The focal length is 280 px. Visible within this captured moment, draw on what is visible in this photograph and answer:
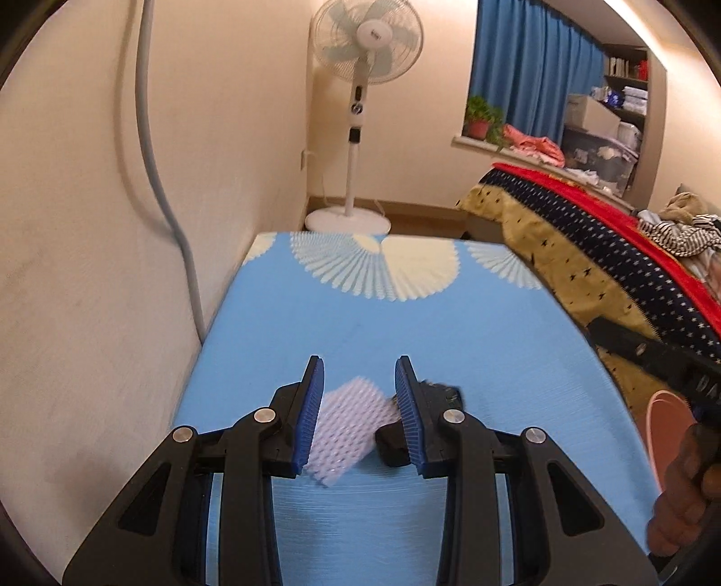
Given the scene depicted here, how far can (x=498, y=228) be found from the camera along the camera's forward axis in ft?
2.779

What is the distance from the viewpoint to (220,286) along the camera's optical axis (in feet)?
0.954

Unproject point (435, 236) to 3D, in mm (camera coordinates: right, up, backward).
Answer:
(373, 292, -1341)

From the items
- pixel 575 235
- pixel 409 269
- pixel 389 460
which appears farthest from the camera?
pixel 575 235

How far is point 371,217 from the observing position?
1286 mm

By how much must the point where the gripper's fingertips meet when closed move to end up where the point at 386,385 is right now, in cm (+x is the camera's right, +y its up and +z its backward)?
(2.3, -4.6, -10.5)

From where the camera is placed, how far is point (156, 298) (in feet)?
0.522

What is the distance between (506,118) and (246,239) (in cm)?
228.8

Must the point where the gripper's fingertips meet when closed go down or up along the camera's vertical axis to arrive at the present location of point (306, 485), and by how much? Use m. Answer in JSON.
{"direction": "down", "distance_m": 0.096}

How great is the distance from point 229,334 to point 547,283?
0.745 metres

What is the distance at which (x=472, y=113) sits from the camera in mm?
1311

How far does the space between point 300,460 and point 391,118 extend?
1431 mm

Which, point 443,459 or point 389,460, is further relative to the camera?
point 389,460

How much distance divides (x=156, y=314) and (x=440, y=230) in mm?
1387

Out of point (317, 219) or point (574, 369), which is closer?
point (574, 369)

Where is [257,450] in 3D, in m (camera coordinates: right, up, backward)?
(-0.028, -0.042, -0.063)

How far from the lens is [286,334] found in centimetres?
26.7

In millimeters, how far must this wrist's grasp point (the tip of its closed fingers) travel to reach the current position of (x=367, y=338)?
151

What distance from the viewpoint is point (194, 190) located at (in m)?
0.202

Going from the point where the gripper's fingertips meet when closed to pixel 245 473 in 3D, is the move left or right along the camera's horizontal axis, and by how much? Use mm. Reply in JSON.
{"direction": "left", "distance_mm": 29}

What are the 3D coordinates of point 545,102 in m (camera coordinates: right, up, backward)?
(1.552, 1.621, -1.527)

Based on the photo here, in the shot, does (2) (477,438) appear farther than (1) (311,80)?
No

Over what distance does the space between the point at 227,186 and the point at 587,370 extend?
1.602 ft

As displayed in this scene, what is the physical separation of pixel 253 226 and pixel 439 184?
1.254 meters

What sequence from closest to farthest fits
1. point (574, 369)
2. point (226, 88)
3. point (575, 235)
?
point (226, 88), point (574, 369), point (575, 235)

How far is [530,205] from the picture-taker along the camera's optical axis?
27.30 inches

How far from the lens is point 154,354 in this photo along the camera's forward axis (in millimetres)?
155
